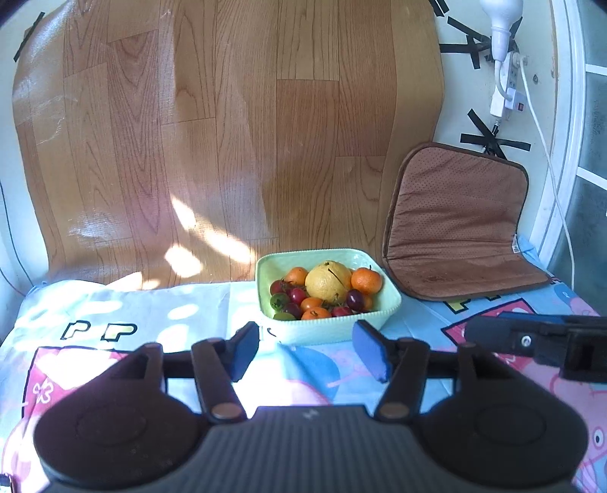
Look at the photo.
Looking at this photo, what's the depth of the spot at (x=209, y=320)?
Around 36.9 cm.
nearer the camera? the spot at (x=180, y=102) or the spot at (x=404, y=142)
The spot at (x=180, y=102).
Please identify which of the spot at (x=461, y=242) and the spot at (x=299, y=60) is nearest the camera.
The spot at (x=299, y=60).
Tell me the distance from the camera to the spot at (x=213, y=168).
Around 40.1 cm.
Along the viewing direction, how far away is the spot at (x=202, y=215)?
Around 44.3 cm.
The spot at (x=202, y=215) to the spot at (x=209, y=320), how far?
Around 17.9 cm.
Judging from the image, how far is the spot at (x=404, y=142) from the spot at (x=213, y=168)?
Around 31.4 cm.
